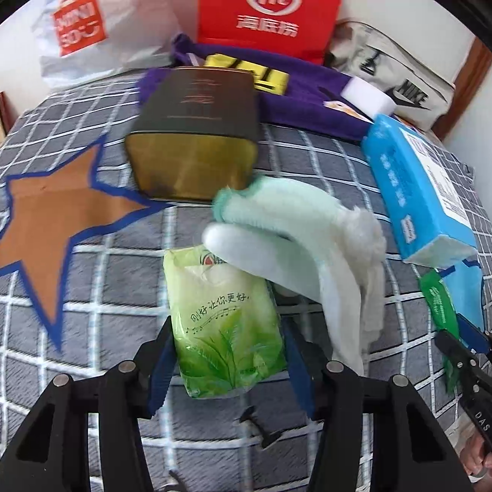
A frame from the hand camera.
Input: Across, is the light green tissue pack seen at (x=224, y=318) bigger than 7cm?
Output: No.
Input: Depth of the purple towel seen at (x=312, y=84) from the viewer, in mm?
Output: Roughly 278mm.
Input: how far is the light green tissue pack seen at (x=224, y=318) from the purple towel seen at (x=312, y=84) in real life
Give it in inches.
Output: Roughly 15.2in.
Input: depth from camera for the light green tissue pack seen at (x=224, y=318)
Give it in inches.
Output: Roughly 4.1in.
